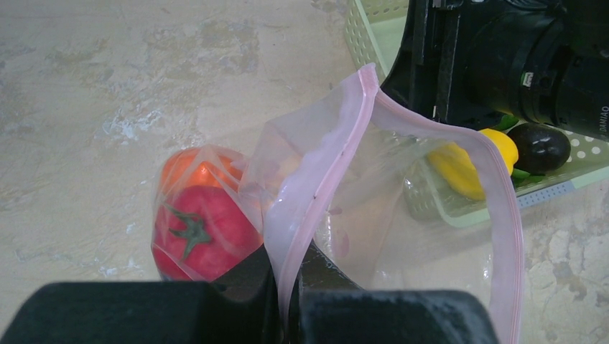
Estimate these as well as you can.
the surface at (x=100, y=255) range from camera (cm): 33
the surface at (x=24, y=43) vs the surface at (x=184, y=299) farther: surface at (x=24, y=43)
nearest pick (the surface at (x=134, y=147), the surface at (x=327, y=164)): surface at (x=327, y=164)
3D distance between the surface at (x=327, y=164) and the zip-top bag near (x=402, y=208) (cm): 29
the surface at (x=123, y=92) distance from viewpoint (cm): 37
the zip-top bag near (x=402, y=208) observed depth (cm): 37
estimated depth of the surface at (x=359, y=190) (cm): 37
